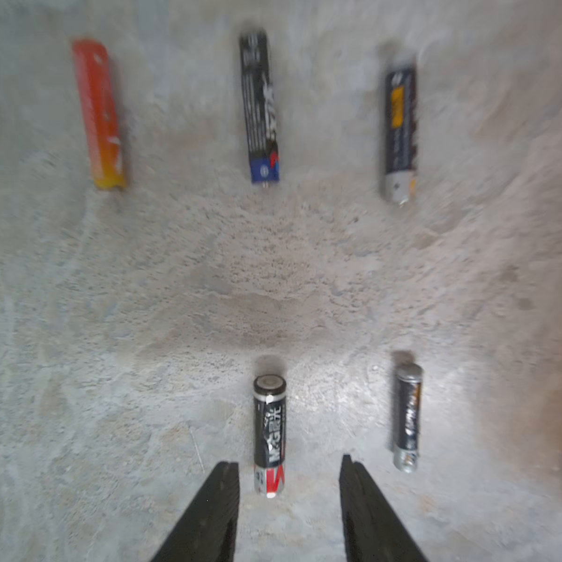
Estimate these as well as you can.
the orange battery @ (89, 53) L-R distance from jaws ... 6.6 centimetres left
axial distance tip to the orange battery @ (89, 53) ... 6.1 centimetres
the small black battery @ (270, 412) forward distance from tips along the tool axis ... 2.6 centimetres
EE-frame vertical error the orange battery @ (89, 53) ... 10.7 centimetres up
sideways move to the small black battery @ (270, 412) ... 0.9 centimetres left
